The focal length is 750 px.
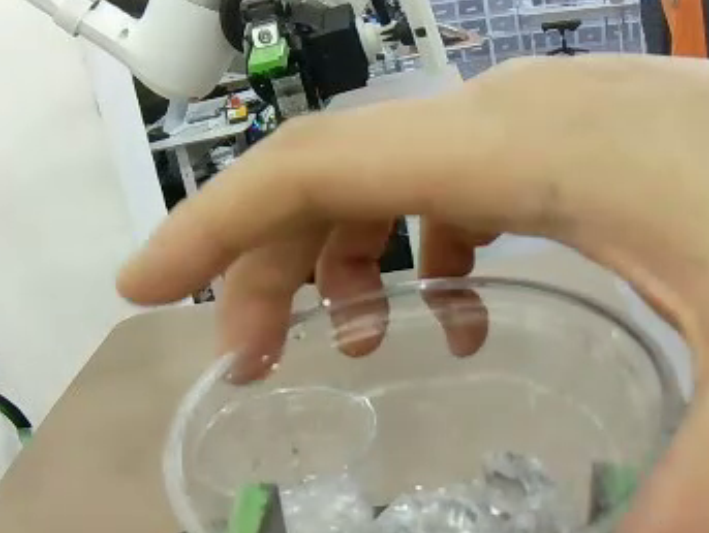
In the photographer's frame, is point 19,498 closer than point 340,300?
No

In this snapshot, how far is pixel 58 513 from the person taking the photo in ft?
1.839

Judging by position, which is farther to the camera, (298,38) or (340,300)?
(298,38)

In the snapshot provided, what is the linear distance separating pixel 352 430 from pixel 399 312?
0.092 ft

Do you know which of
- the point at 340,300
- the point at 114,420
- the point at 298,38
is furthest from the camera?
the point at 114,420

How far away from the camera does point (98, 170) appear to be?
1794 mm

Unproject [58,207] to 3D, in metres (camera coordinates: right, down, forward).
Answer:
(-0.756, -0.151, 1.826)

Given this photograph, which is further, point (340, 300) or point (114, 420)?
point (114, 420)

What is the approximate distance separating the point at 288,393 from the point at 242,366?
0.039ft

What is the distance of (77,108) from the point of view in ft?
5.694

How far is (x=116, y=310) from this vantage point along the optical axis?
1.928 m

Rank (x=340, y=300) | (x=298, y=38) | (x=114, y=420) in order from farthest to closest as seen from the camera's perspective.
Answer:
1. (x=114, y=420)
2. (x=298, y=38)
3. (x=340, y=300)

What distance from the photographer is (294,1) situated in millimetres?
568

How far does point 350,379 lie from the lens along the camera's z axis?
0.165 metres

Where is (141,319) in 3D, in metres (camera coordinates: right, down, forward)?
(-0.263, 0.065, 0.906)

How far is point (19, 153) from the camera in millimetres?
1774

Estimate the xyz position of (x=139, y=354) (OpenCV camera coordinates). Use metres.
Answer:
(-0.241, 0.098, 0.818)

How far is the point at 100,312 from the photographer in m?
1.932

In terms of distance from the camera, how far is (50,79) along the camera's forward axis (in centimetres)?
170.4

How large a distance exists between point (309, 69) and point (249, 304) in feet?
1.340

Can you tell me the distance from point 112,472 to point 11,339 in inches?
61.15

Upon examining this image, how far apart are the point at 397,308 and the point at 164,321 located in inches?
30.16

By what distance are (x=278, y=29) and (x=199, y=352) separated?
0.414 meters
